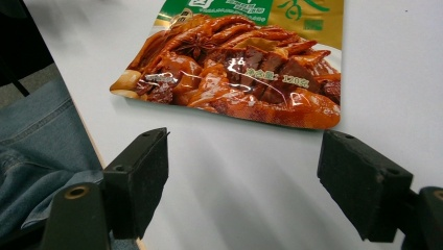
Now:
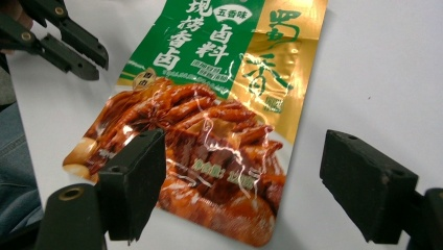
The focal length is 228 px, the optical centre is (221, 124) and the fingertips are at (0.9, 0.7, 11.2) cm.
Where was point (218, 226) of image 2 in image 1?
[281, 121]
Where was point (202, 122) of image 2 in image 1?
[247, 40]
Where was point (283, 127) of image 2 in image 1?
[328, 39]
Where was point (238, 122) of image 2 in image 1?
[282, 40]
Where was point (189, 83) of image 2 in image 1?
[228, 15]
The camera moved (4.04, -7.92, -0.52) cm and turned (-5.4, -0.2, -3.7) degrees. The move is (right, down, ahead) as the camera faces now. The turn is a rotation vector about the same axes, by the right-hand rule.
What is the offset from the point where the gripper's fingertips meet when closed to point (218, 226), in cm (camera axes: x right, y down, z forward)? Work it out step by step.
Same point in image 1: (281, 121)
Lens distortion: small
Without the rotation = (281, 121) rotated by (5.4, 0.2, 3.7) degrees = (283, 103)
Disparity in y = 103 - 226 = -123 px
Pixels from centre = 103 - 124 = -21 px
Depth = (focal length × move down - pixels from centre × move ahead) / disparity = (228 × (-7.92) - (-21) × (-0.52)) / (-123) = (-1805.76 - 10.92) / (-123) = -1816.68 / (-123) = 14.8 cm
Right of the camera = (x - centre x) × depth / focal length = (218 - 221) × 14.8 / 228 = -0.2 cm
Down from the camera = (y - centre y) × depth / focal length = (226 - 124) × 14.8 / 228 = 6.6 cm
From the fingertips = (right, down, depth) - fingertips = (-0.2, 6.6, 14.8) - (0.9, 0.7, 11.2) = (-1.1, 5.9, 3.6) cm
Would the fingertips close on that exact spot? no
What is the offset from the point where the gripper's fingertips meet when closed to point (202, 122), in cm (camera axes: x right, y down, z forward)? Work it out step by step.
Same point in image 1: (247, 40)
Lens distortion: small
Without the rotation = (247, 40) rotated by (5.4, 0.2, 3.7) degrees = (255, 17)
Disparity in y = 17 - 122 = -105 px
Pixels from centre = 17 - 124 = -107 px
Depth = (focal length × move down - pixels from centre × move ahead) / disparity = (228 × (-7.92) - (-107) × (-0.52)) / (-105) = (-1805.76 - 55.64) / (-105) = -1861.4 / (-105) = 17.7 cm
Right of the camera = (x - centre x) × depth / focal length = (202 - 221) × 17.7 / 228 = -1.5 cm
Down from the camera = (y - centre y) × depth / focal length = (122 - 124) × 17.7 / 228 = -0.2 cm
From the fingertips = (right, down, depth) - fingertips = (-1.5, -0.2, 17.7) - (0.9, 0.7, 11.2) = (-2.4, -0.9, 6.5) cm
Would the fingertips close on that exact spot? no
